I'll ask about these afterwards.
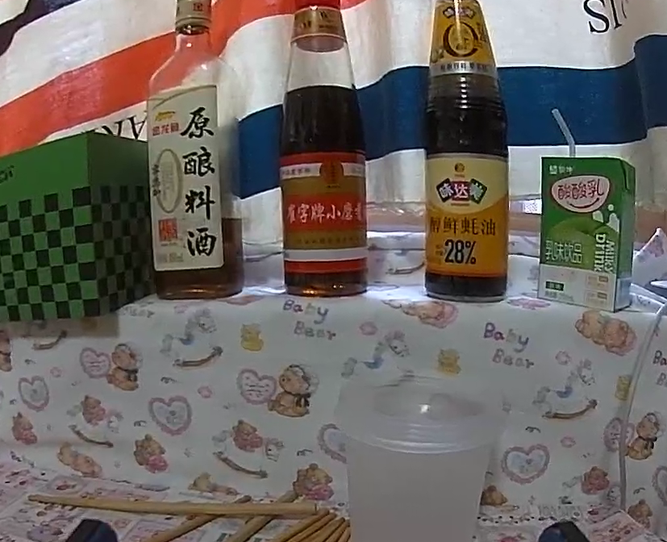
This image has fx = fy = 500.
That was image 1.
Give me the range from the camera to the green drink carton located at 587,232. 31.5 cm
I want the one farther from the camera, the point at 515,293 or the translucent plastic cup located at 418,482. The point at 515,293
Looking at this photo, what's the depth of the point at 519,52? 34.4 cm
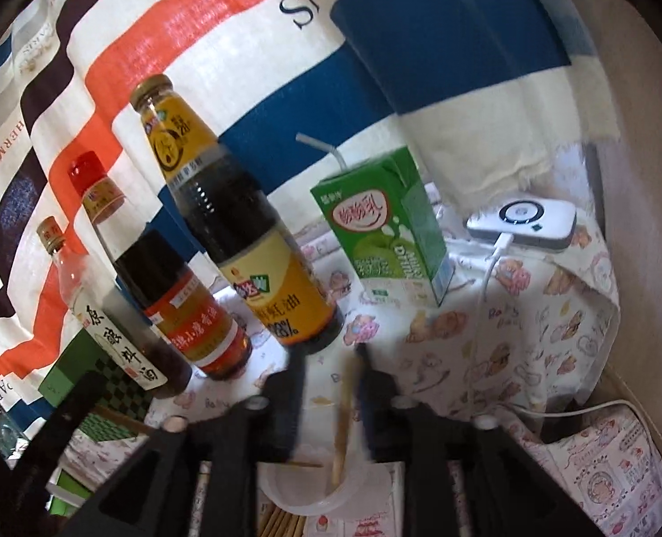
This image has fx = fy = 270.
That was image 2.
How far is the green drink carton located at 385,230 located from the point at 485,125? 9.4 cm
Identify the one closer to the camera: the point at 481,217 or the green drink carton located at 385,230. The green drink carton located at 385,230
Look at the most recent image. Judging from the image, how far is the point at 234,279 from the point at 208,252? 2.7 cm
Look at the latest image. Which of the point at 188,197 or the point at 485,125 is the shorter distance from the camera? The point at 485,125
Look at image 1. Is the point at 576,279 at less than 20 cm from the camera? No
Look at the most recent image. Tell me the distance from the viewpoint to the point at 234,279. 17.8 cm
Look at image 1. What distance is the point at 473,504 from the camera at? 24.2 cm
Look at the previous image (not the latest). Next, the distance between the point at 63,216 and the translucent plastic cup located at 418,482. 28.9 cm
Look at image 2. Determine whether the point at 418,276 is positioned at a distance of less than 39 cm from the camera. Yes
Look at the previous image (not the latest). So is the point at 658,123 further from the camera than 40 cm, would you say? No
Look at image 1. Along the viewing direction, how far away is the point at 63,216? 31.2 cm
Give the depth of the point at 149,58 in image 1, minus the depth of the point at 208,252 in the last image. 25.4 cm
